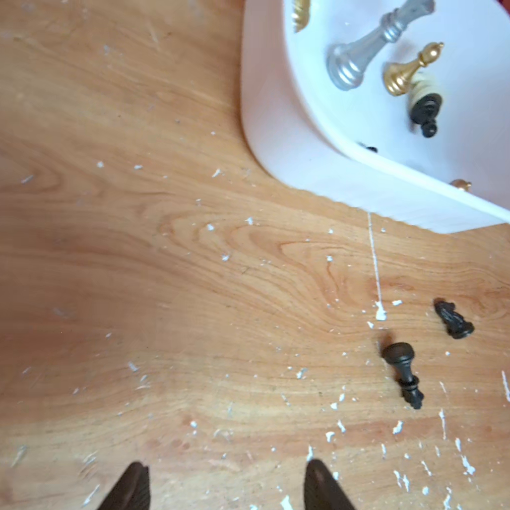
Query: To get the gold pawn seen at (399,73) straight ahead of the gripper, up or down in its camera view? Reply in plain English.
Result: That's a move up.
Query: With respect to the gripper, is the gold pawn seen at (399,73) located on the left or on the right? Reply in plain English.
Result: Right, no doubt.
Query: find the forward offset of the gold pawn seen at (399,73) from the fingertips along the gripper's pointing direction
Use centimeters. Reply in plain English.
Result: Something like 25.1 cm.
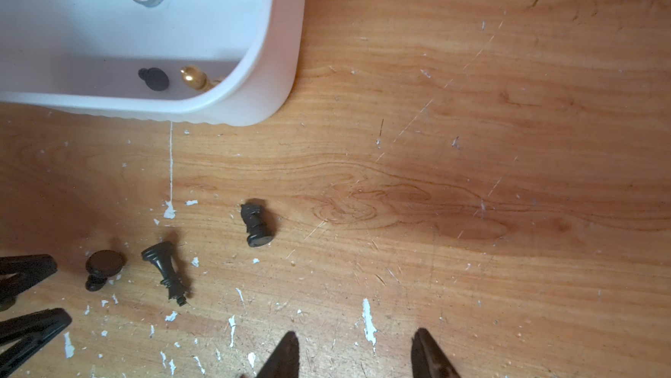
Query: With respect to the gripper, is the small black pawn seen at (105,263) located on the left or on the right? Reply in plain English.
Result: Left, no doubt.
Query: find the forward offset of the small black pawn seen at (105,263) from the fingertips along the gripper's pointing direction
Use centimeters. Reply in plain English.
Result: Something like 9.2 cm.
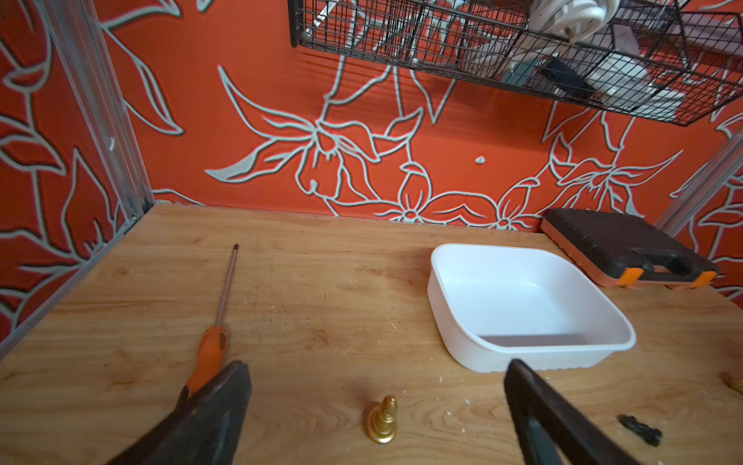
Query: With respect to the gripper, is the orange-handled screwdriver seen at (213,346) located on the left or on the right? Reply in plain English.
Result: Left, no doubt.
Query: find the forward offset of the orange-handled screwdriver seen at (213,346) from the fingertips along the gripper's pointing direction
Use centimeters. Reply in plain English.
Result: Something like 11.5 cm.
